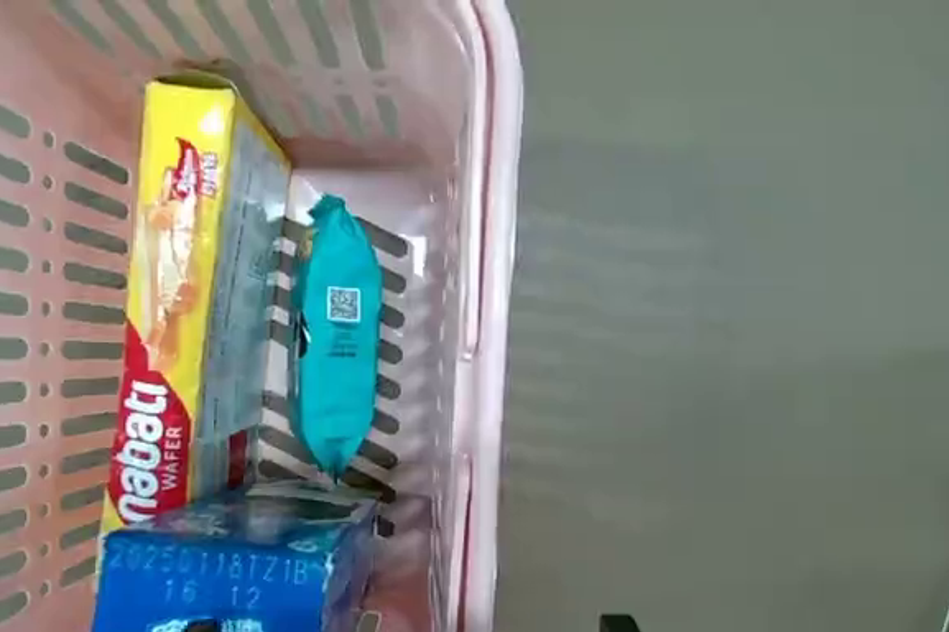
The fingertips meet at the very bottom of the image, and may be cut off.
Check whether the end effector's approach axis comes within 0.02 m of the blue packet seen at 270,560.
No
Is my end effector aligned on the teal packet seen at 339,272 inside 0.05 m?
No
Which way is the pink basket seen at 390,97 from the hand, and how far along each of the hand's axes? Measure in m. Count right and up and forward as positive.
(-0.017, +0.164, +0.122)
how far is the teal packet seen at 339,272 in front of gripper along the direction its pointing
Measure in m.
0.136
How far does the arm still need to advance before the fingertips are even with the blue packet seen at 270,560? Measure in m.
0.007
